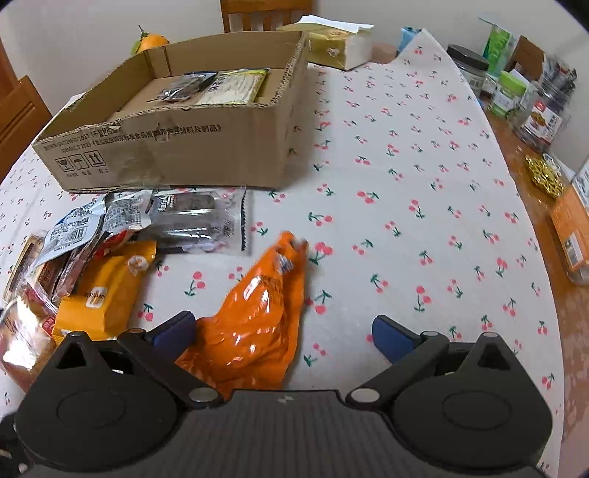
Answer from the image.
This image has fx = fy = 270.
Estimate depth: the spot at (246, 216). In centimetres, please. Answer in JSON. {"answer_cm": 20}
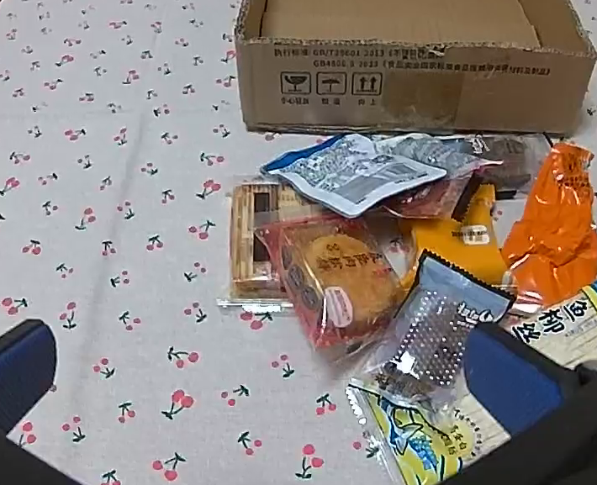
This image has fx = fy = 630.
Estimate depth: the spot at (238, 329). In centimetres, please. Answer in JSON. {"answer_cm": 35}
